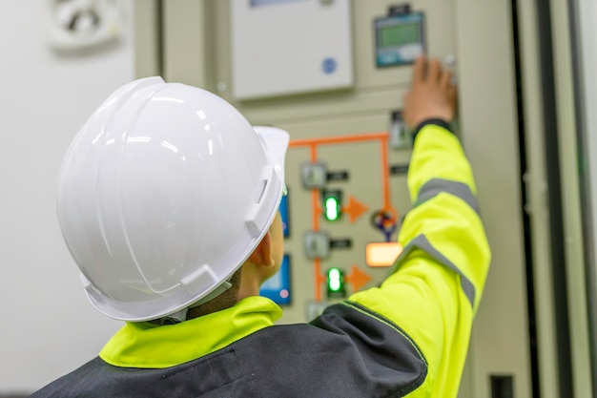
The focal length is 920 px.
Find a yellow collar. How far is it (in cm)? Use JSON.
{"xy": [187, 336], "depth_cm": 96.9}
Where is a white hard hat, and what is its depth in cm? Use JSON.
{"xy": [166, 198], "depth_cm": 94.1}
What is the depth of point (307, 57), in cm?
140.4
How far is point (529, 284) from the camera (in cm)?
127.8
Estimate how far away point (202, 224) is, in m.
0.965
